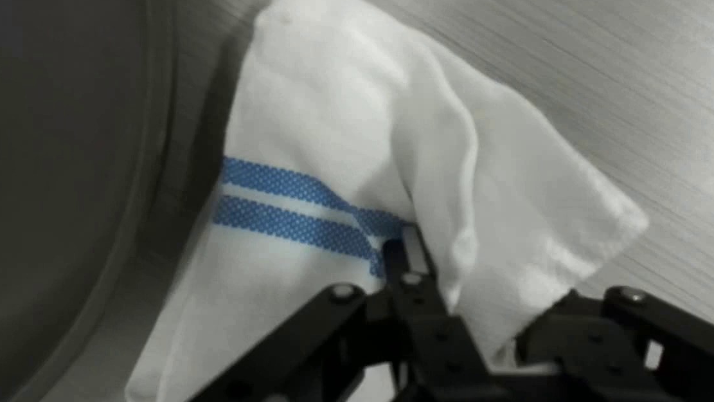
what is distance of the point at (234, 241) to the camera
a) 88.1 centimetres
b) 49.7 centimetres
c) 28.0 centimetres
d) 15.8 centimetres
d)
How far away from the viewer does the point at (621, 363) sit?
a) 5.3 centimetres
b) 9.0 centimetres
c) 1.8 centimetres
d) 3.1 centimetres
b)
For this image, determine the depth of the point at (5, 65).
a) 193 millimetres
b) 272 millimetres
a)
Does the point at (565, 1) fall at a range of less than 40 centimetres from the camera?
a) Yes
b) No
a)
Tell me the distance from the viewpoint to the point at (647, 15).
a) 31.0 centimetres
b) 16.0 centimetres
b)
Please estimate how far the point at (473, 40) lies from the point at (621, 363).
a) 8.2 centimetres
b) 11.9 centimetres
b)
